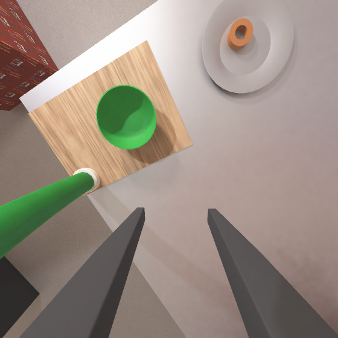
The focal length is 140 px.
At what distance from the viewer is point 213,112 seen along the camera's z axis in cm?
43.0

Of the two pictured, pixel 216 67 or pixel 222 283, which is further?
pixel 222 283

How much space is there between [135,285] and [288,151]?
6.676 feet

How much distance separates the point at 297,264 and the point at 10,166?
2240 mm

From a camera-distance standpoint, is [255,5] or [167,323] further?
[167,323]

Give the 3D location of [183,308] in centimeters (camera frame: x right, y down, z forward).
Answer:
(7.0, 66.0, 63.9)

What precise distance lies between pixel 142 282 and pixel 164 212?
1.637 metres

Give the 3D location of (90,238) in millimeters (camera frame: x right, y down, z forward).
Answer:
(-857, 758, 1483)

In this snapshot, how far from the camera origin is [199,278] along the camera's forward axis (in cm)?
59.2

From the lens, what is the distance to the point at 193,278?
1.946ft

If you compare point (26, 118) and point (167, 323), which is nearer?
point (26, 118)

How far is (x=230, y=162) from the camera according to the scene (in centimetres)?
46.5

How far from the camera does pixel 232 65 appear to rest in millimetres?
394

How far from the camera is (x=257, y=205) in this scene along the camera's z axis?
1.640ft

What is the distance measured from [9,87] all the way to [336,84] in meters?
1.790

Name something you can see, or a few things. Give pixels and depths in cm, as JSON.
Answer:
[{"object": "plate", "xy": [257, 52], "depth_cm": 38.4}, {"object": "bowl", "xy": [126, 117], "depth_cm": 43.7}]

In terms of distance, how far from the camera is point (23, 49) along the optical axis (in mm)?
845

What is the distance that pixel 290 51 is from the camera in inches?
14.60
